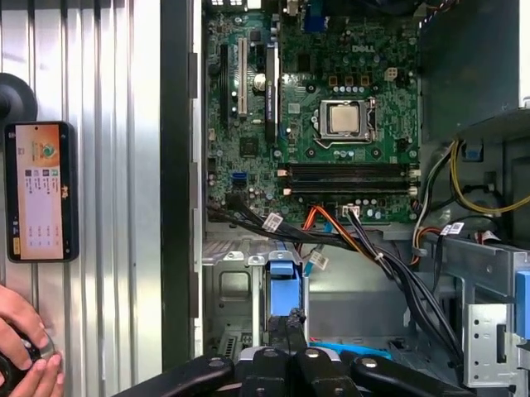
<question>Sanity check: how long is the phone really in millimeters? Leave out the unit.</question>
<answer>165</answer>
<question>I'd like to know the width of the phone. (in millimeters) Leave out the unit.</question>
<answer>82</answer>
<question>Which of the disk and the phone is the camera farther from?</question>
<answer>phone</answer>
